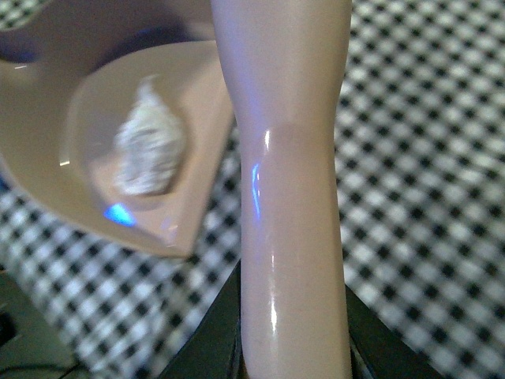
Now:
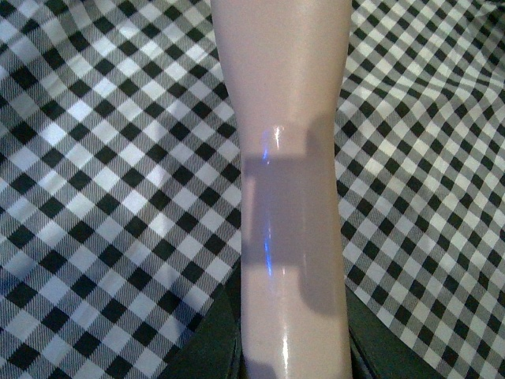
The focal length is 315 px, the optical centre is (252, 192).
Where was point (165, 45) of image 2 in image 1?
[341, 129]
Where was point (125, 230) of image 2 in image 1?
hidden
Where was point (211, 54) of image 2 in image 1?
[377, 132]
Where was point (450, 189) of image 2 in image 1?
out of view
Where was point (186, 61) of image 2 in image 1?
[358, 140]
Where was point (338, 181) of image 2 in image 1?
[504, 243]
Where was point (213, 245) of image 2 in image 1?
[387, 293]
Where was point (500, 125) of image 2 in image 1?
out of view
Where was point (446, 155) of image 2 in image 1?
out of view
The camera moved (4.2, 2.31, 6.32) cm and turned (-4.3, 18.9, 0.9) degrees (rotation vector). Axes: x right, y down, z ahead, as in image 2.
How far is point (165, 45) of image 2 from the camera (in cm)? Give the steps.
Same point in image 1: (341, 129)
Lens distortion: small
With the camera's turn undone = (341, 129) rotated by (4.3, -18.9, -0.9) degrees = (234, 106)
Shift in x = 234 − 165 = 69 px
Pixels from centre = 234 − 252 = -18 px
Depth = (focal length × move right − pixels from centre × move ahead) / shift = (315 × 4.2 − (-18) × 6.32) / 69 = (1323 − (-113.76)) / 69 = 1436.76 / 69 = 20.8 cm
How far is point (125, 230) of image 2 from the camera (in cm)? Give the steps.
Same point in image 1: hidden, so can't triangulate
Estimated depth ≈ 17.5 cm
